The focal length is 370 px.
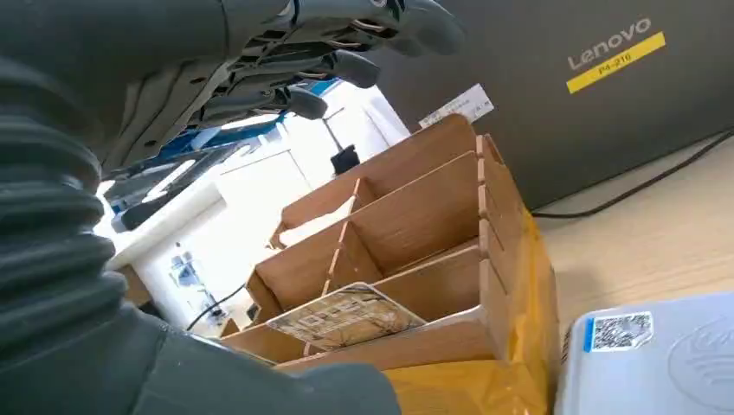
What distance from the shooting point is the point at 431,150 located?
0.285 m

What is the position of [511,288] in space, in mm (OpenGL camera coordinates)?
(65, -36, -179)

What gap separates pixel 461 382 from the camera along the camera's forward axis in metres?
0.158

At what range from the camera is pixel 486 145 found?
0.236m

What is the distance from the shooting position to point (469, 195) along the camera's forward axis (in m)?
0.248

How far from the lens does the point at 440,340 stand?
155 mm

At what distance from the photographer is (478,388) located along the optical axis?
156 mm

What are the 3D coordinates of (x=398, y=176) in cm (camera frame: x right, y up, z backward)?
(1.8, 3.0, -30.3)

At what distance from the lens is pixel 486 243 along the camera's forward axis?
17.0 centimetres

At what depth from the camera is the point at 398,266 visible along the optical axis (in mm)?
281

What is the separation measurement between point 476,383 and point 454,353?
0.051 ft

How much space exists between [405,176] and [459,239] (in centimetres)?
7.0

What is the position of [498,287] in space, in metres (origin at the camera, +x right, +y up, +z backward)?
(0.054, -0.032, -0.164)

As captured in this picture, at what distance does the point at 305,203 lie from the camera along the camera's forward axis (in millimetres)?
343

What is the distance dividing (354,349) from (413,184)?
12.0 cm

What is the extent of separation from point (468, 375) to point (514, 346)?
0.023 metres
